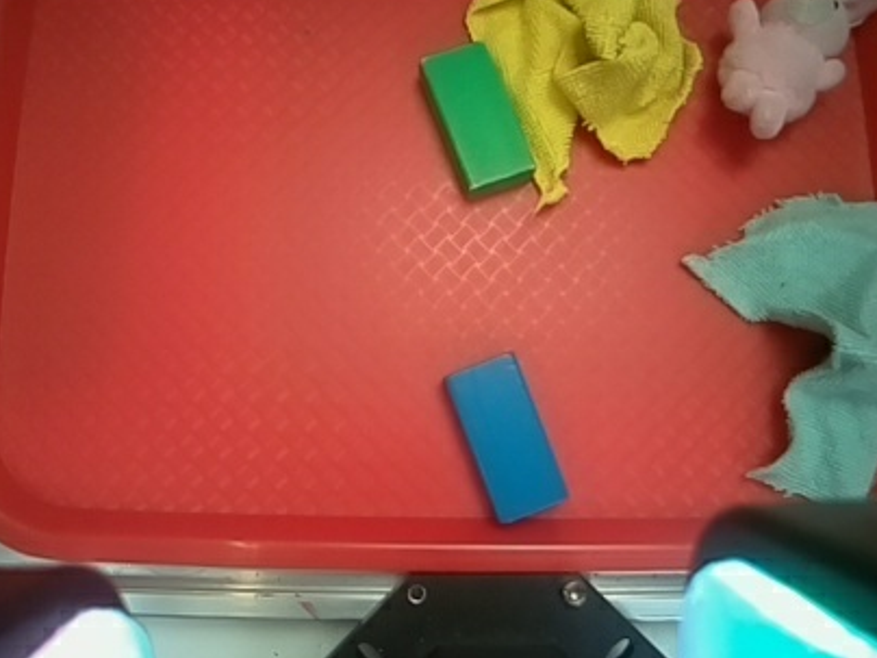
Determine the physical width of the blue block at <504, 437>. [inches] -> 1.2 in
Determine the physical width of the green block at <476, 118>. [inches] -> 1.2 in
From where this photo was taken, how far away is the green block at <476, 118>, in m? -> 0.287 m
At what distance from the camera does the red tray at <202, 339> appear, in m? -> 0.284 m
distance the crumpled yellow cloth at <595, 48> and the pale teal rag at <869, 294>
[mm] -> 144 mm
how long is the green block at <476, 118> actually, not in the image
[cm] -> 6.1 cm
